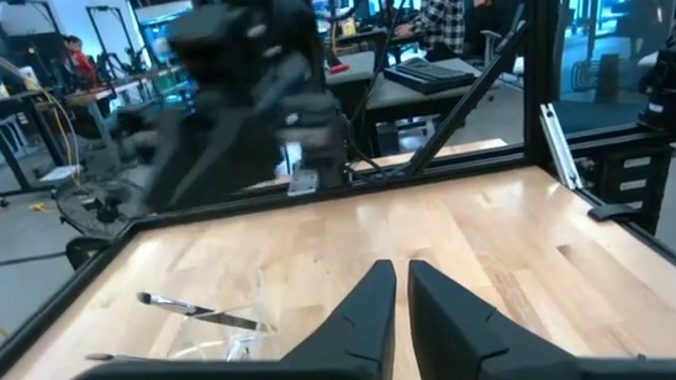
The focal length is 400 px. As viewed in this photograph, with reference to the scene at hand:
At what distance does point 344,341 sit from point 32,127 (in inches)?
203.23

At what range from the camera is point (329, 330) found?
6.7 centimetres

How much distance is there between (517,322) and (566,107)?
1.953m

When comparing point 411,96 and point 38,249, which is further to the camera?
point 38,249

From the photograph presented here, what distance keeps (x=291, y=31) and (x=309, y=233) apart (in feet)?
1.089

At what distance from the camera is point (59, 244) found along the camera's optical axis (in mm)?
2946

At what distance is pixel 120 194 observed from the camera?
2.555 metres

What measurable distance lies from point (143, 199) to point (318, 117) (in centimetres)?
12.5

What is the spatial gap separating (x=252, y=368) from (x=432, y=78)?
1137 mm

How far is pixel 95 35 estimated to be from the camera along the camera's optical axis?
465.0 centimetres

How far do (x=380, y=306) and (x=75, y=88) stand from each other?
536.6 cm

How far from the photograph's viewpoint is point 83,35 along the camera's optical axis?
4.583 metres

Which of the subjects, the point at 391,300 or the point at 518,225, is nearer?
the point at 391,300

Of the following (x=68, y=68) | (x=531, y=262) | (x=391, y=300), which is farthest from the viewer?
(x=68, y=68)

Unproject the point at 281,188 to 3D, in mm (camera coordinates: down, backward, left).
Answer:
(-3, -762, 105)

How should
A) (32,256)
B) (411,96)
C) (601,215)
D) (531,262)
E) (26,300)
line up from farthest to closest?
(32,256)
(26,300)
(411,96)
(601,215)
(531,262)

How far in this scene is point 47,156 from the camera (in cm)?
426.0

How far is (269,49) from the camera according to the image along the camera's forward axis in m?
0.322

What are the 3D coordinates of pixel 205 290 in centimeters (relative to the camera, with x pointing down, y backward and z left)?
(13.1, -52.2, 17.1)

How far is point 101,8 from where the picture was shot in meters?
4.658

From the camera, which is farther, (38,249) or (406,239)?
(38,249)

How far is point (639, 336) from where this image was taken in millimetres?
323

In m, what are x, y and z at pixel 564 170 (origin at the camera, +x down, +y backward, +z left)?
(-0.030, -0.602, -0.351)
